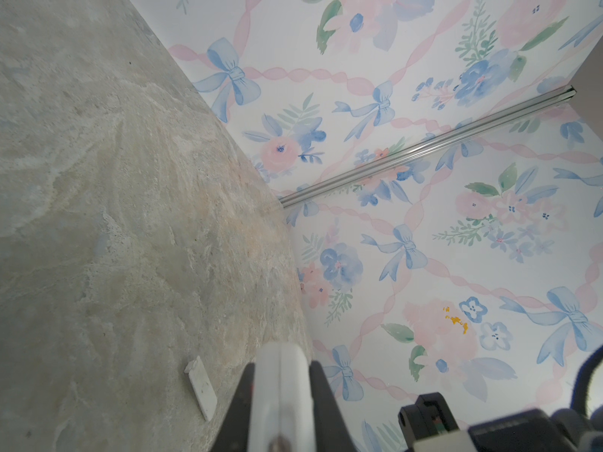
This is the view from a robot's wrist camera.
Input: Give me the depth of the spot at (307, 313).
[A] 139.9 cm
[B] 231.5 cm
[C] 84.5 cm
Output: C
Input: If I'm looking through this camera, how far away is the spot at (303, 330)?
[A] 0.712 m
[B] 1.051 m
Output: A
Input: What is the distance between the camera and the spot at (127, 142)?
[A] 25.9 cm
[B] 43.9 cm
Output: A
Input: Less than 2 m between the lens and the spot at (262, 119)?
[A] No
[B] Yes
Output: B
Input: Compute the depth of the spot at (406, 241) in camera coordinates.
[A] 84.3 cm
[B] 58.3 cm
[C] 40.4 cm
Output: A
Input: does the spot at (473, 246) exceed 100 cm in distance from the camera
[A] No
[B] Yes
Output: A
